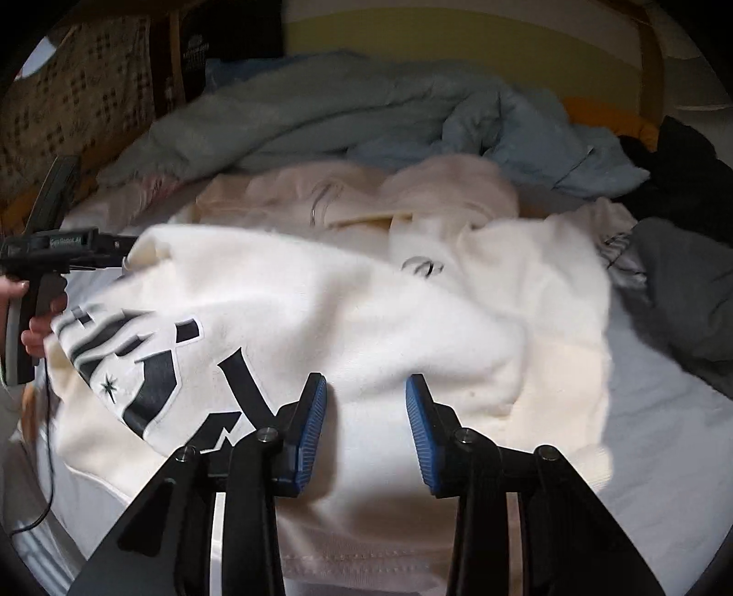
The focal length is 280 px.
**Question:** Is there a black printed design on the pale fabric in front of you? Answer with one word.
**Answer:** Yes

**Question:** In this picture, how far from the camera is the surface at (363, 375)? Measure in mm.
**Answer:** About 131 mm

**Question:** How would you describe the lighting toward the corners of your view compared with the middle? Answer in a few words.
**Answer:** Darker corners, brighter middle.

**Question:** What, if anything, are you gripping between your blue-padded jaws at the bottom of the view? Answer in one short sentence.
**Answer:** My blue-padded jaws are open and not gripping anything.

